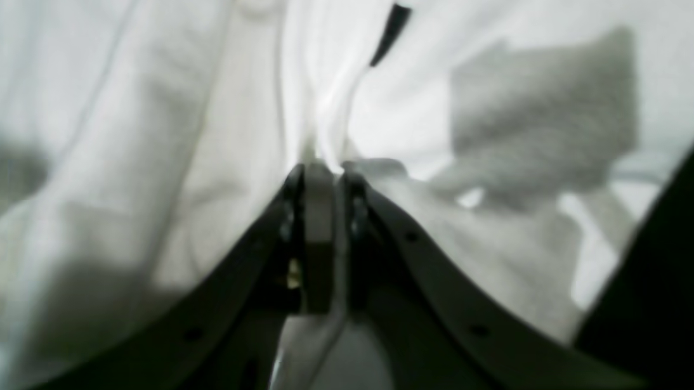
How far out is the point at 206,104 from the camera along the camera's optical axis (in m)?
0.12

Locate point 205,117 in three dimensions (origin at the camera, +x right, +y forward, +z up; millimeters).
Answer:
(-51, 122, 28)

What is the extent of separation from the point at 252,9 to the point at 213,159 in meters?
0.05

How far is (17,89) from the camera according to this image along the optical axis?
0.17 meters

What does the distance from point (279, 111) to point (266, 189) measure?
0.088 feet

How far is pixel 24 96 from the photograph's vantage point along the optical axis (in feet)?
0.55

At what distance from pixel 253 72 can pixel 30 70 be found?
13.7cm

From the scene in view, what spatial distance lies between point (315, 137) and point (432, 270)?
6.0cm

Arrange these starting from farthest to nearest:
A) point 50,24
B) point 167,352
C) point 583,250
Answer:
point 50,24 > point 583,250 > point 167,352

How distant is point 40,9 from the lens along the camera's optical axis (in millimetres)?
163

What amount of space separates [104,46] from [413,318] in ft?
0.58

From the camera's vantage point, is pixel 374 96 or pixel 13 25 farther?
pixel 13 25

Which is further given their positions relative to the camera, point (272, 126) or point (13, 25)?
point (13, 25)

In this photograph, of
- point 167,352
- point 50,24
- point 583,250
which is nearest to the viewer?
point 167,352

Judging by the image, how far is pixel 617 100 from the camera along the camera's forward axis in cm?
10.1

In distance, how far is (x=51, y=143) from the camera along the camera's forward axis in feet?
0.53

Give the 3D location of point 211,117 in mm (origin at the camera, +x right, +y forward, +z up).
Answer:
(-49, 122, 28)

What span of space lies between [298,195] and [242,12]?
0.231ft

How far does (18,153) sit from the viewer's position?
16.9 centimetres

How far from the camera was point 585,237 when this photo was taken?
3.87 inches

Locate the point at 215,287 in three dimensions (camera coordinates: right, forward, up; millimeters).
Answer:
(-25, 66, -18)

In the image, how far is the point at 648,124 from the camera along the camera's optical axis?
98mm

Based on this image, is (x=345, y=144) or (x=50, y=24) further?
(x=50, y=24)
